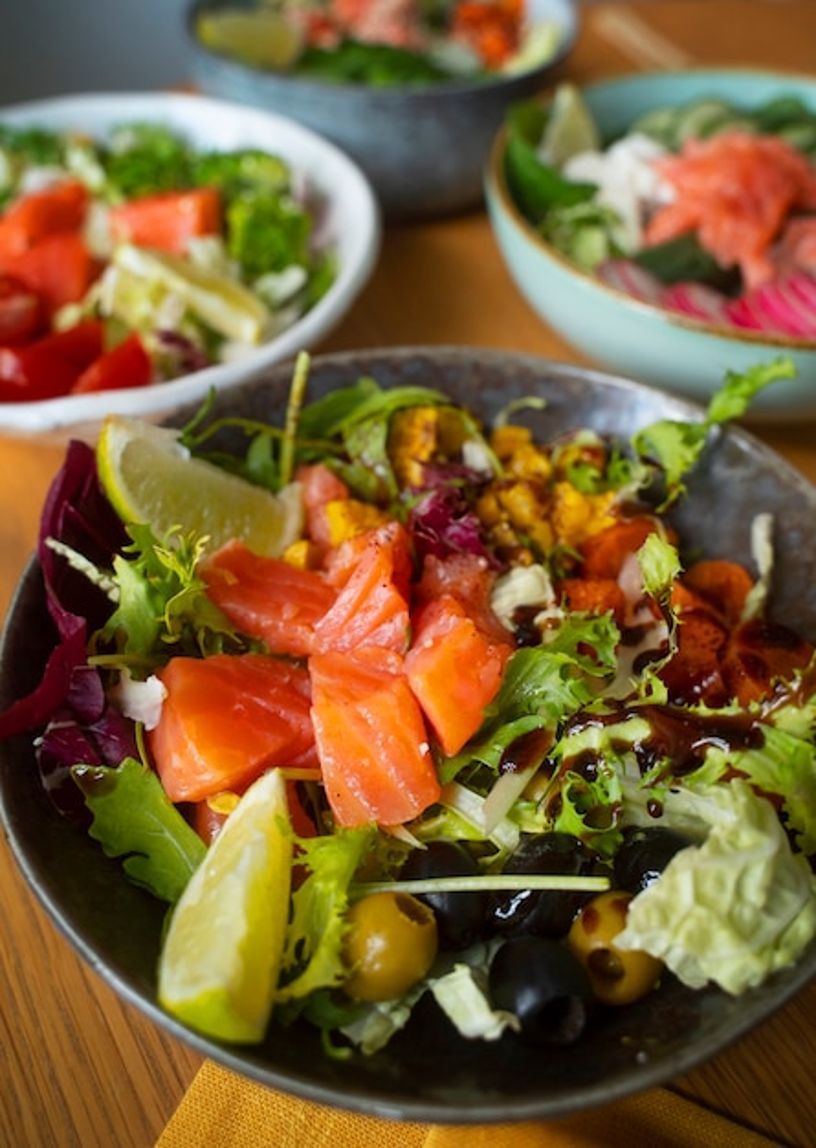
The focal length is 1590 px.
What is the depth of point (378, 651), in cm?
43.0
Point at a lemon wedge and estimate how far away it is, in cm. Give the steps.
Location: (233, 923)
Edge pixels: (206, 1035), (270, 771)
Apparent span = sqrt((270 - 206)**2 + (1035 - 771)**2) = 272 px
True span ~ 6.2 cm
Depth = focal length * true span / apparent span = 1590 * 6.2 / 272 = 36.2 cm
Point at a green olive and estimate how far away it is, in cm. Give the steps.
Location: (607, 956)
Edge pixels: (591, 901), (631, 1002)
Apparent span = sqrt((631 - 591)**2 + (1002 - 901)**2) = 109 px
True span ~ 2.6 cm
Depth = focal length * true span / apparent span = 1590 * 2.6 / 109 = 37.9 cm
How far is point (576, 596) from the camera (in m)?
0.46
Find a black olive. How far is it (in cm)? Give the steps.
Location: (450, 905)
Edge pixels: (430, 842), (472, 943)
Apparent span = sqrt((472 - 430)**2 + (943 - 842)**2) = 109 px
True span ~ 2.7 cm
Depth = focal length * true span / apparent span = 1590 * 2.7 / 109 = 39.4 cm
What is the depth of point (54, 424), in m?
0.53
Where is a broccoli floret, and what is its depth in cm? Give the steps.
Location: (241, 173)
Edge pixels: (193, 171), (288, 173)
Apparent span = sqrt((288 - 193)**2 + (173 - 171)**2) = 95 px
True span ~ 4.1 cm
Depth = focal length * true span / apparent span = 1590 * 4.1 / 95 = 68.6 cm
